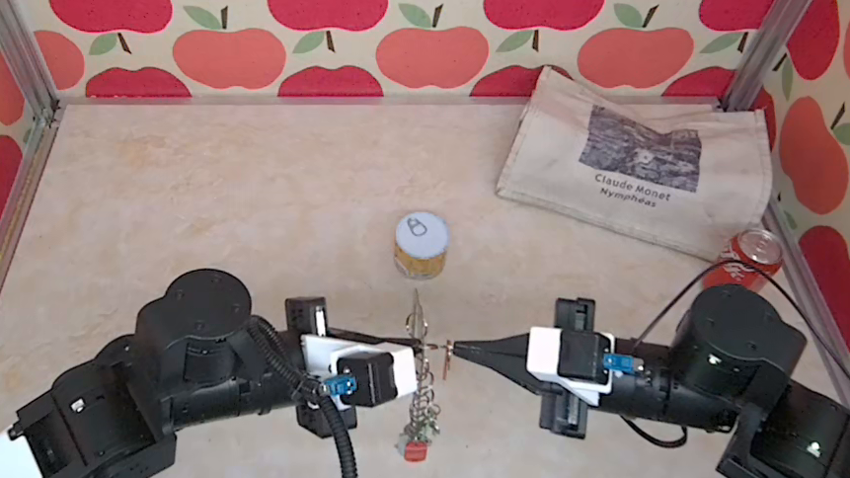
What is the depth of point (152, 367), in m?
0.464
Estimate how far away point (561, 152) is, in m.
1.068
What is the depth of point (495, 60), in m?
1.224
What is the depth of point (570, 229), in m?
1.072
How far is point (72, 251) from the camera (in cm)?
105.4
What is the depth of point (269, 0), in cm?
113.9
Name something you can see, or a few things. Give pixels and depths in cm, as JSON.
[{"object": "small round tin can", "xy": [422, 239], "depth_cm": 99.5}, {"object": "beige canvas tote bag", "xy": [689, 176], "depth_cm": 101.9}]
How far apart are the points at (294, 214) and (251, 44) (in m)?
0.309
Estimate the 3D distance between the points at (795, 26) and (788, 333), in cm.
83.0
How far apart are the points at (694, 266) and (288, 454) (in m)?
0.623
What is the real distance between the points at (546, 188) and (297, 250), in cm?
38.1
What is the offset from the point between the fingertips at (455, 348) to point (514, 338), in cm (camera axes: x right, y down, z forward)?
4.3, -1.3, -2.0
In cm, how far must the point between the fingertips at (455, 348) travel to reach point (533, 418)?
8.2
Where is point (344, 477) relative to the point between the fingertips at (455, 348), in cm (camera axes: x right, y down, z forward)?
-8.8, 4.3, -14.2
